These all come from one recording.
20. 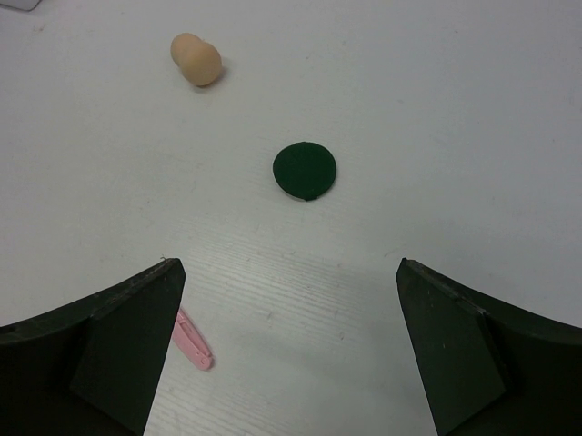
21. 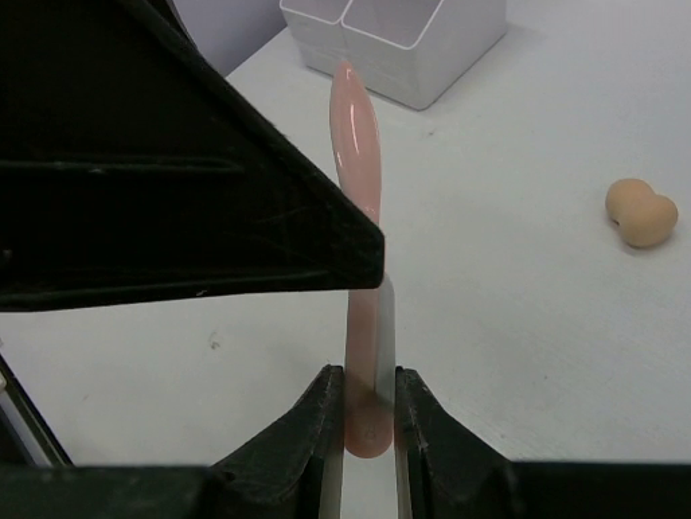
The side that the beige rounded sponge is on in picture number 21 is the right.
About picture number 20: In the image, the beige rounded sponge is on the left.
